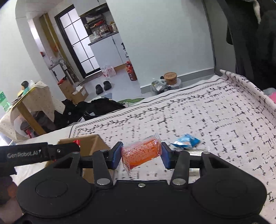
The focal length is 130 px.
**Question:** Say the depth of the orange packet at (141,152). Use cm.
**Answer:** 11.8 centimeters, roughly.

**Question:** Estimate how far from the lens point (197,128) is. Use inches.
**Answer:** Approximately 12.1 inches.

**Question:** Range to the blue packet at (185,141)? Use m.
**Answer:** The depth is 0.261 meters.

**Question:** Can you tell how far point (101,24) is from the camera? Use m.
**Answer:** Point (101,24) sits about 2.216 meters away.

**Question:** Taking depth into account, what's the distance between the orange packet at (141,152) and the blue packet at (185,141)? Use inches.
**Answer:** Close to 6.8 inches.

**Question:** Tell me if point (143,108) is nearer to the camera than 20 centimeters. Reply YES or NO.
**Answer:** NO

